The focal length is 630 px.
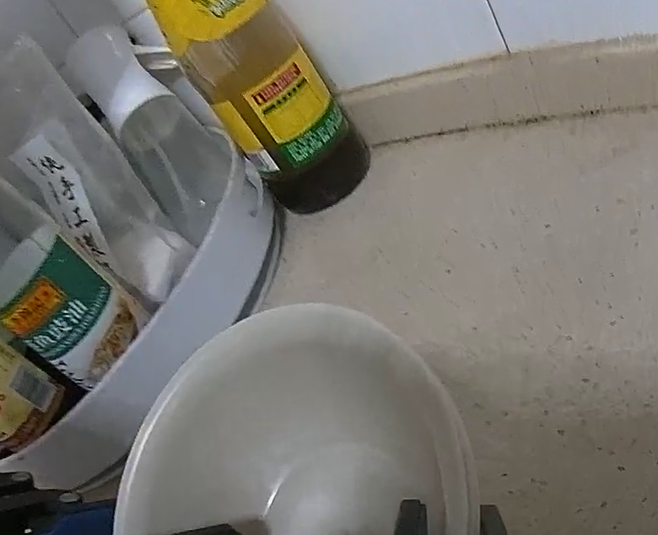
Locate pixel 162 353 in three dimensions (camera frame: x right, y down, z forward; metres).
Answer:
(-0.090, 0.043, 0.328)

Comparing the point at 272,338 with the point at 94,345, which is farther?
the point at 94,345

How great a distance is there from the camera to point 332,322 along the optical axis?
0.541 feet

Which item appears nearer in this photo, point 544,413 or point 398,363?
point 398,363

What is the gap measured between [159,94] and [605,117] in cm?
29.4

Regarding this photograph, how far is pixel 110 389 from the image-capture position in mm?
315

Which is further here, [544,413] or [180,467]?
[544,413]

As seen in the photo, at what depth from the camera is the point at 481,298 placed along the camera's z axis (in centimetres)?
29.6

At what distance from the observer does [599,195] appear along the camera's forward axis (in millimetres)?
304

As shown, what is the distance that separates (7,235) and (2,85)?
0.286 ft

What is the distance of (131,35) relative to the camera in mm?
465

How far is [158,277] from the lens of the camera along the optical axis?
0.377 m

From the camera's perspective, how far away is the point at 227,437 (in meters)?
0.185

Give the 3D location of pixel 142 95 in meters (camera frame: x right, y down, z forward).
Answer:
(-0.134, -0.123, 0.422)

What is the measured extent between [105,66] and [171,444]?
0.351m

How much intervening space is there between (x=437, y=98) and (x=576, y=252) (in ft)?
0.528

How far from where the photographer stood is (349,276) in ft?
1.185

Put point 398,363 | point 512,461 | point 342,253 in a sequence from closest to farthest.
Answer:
point 398,363
point 512,461
point 342,253

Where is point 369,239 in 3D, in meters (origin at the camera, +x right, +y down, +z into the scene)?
(0.024, -0.017, 0.375)

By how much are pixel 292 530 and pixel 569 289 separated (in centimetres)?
16.9

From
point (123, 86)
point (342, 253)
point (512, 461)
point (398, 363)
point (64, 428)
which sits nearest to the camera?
point (398, 363)

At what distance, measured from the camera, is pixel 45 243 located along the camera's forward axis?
11.98 inches

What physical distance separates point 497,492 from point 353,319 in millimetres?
112
